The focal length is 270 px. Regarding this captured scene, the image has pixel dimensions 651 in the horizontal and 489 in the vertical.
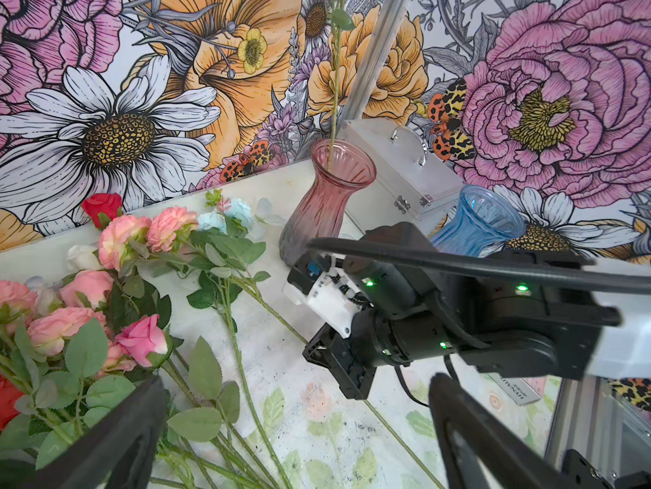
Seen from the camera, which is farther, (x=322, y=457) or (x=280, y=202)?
(x=280, y=202)

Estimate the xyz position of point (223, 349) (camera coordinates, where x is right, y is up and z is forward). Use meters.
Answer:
(-0.151, -0.141, 0.390)

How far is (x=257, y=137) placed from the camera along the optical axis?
0.602m

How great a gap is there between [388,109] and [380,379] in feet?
1.971

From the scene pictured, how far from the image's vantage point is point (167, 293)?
1.335 feet

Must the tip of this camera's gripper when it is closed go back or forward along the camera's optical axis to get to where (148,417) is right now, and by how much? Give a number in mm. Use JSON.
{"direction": "back", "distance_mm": 17}

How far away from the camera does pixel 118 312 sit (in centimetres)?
33.7

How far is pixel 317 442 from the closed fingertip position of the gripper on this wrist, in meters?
0.334

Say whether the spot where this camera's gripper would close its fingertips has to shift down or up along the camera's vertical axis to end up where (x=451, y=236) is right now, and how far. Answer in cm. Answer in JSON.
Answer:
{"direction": "up", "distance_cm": 6.1}

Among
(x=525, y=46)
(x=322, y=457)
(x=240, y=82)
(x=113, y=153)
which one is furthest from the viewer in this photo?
(x=525, y=46)

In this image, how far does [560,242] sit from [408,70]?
0.473m

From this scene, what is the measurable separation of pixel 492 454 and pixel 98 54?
0.485 metres

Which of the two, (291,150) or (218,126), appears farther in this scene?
(291,150)

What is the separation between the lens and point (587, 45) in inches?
18.50

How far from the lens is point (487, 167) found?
0.627 meters

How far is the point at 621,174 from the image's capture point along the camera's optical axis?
1.651 feet

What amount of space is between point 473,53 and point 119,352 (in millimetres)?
760

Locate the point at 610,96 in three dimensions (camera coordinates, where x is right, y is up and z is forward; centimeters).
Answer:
(45.3, 22.3, 47.7)

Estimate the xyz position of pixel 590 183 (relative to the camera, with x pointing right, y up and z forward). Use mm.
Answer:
(469, 103, 531)

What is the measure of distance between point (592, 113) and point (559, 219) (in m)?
0.181

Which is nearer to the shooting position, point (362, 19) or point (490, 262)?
point (490, 262)

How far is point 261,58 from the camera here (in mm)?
478

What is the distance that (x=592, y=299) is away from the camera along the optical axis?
194mm

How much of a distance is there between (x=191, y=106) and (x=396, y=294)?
0.442 m

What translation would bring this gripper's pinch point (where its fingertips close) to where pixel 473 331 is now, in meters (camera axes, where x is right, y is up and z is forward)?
(0.119, -0.013, 0.123)

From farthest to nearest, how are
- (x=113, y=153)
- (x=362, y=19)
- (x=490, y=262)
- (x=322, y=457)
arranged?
(x=362, y=19)
(x=113, y=153)
(x=322, y=457)
(x=490, y=262)

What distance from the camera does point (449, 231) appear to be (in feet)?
1.544
